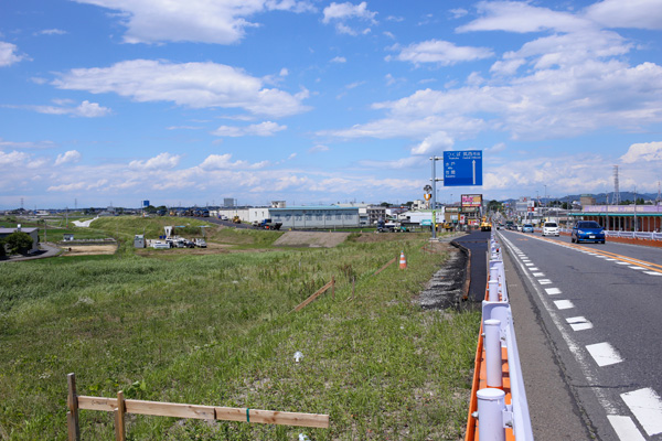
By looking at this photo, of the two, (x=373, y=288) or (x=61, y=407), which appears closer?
(x=61, y=407)

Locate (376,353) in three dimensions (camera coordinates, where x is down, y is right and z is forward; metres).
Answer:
(2.19, 0.76, 8.52)

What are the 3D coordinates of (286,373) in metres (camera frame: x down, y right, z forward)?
(2.40, -0.70, 8.12)

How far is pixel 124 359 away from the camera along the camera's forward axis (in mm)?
12062

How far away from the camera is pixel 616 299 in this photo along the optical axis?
11984 mm

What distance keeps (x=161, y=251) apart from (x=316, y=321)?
6946 cm

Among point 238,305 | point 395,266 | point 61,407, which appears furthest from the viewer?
point 395,266

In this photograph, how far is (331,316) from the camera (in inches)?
500

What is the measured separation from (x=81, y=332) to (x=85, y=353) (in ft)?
12.4

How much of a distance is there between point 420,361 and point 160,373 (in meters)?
5.16

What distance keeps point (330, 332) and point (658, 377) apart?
19.5 feet

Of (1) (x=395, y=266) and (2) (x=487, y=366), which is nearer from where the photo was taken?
(2) (x=487, y=366)

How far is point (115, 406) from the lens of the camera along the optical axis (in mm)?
5809

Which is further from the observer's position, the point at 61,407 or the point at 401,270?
the point at 401,270

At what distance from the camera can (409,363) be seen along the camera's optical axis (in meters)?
7.72

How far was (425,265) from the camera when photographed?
23.9m

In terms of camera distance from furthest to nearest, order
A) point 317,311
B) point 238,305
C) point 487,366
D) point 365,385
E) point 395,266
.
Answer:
1. point 395,266
2. point 238,305
3. point 317,311
4. point 365,385
5. point 487,366

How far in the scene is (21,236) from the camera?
2645 inches

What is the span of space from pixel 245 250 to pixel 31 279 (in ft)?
140

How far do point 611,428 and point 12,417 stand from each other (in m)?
8.50

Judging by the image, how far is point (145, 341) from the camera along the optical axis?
46.7 ft

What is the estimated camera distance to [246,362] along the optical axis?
9.28 m

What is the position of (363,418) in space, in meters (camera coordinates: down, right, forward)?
(2.28, 0.37, 5.93)
